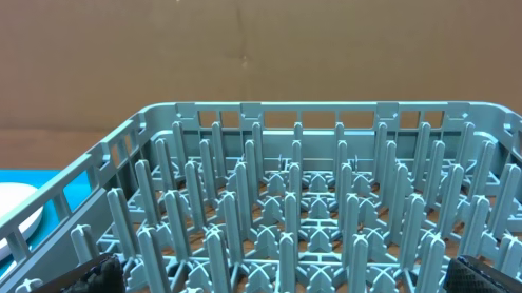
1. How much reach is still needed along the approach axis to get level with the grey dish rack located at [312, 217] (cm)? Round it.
approximately 25 cm
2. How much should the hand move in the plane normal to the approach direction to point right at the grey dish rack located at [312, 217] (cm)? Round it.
right 3 cm, down 16 cm
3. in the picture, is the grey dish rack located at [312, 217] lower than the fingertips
no
